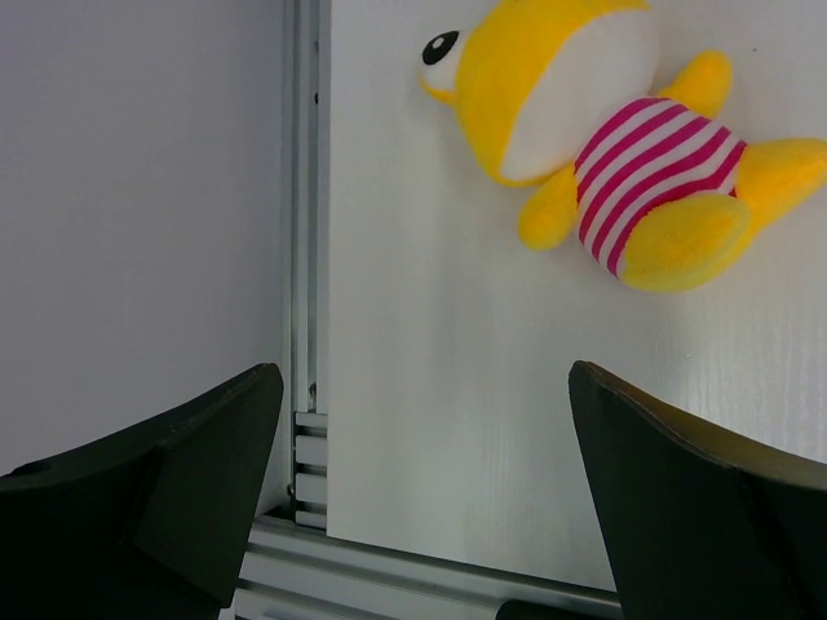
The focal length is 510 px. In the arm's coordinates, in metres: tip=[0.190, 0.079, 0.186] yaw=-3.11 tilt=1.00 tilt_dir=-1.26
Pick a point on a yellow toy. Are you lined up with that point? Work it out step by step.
Yellow toy: pixel (667, 196)
Spot straight below the gripper: (539, 360)
Gap right in the picture ≈ 0.071 m
Gap up in the picture ≈ 0.073 m
Picture right, in the arm's axes = (cos(yaw), sin(yaw)) = (cos(-3.11), sin(-3.11)) = (-1.000, -0.032)
Picture up, in the arm's axes = (-sin(yaw), cos(yaw)) = (0.032, -1.000)
Move = gap right × picture right + gap up × picture up = 0.071 × (-1.000, -0.032) + 0.073 × (0.032, -1.000) = (-0.069, -0.075) m
Goal = tip + move = (0.190, 0.079) + (-0.069, -0.075) = (0.121, 0.004) m
Distance to move = √((-0.069)² + (-0.075)²) = 0.102 m
Lined up (within 0.02 m)? 0.102 ≥ 0.02, so no
